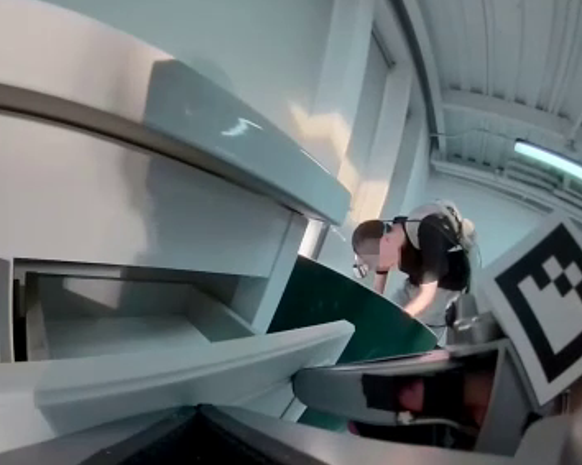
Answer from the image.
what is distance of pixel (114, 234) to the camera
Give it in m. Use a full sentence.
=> From where the picture was taken, pixel (114, 234) is about 0.147 meters away.
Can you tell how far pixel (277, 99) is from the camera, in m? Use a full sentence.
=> From where the picture was taken, pixel (277, 99) is about 1.154 meters away.
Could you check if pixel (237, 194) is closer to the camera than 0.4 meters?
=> yes
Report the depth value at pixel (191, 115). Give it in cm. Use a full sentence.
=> Seen from the camera, pixel (191, 115) lies at a depth of 14.2 centimeters.
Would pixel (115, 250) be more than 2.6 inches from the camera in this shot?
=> yes
